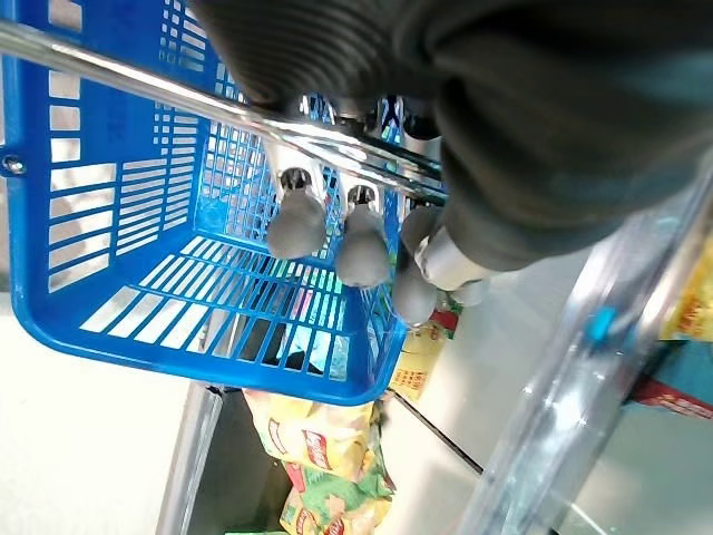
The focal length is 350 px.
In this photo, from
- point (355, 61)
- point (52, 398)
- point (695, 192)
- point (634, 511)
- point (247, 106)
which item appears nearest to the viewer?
point (355, 61)

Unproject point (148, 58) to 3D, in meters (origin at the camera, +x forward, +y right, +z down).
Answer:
(0.228, -0.141, -0.150)

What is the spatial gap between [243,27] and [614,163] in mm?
68

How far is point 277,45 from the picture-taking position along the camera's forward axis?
0.223 ft

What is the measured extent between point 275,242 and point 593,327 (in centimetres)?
20.5

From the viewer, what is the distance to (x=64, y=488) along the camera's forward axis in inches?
24.91

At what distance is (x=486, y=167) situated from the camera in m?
0.062

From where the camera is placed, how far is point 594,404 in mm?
240

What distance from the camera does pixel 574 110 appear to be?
4.9 centimetres

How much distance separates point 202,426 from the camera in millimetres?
562

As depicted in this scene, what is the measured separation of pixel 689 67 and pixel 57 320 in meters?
0.300

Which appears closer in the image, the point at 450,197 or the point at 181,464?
the point at 450,197

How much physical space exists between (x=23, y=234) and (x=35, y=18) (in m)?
0.108

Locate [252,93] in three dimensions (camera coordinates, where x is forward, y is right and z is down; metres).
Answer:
(0.090, -0.029, -0.050)

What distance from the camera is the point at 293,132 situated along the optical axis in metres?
0.101

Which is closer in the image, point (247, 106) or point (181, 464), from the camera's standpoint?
point (247, 106)

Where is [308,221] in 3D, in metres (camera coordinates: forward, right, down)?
(0.115, -0.019, -0.022)

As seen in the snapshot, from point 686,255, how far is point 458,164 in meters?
0.232

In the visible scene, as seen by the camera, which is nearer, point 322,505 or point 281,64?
point 281,64

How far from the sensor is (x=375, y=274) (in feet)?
0.392

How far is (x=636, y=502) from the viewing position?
380mm

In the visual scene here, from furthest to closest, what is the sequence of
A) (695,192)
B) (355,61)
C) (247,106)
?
(695,192), (247,106), (355,61)

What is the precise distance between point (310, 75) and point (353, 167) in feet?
0.122
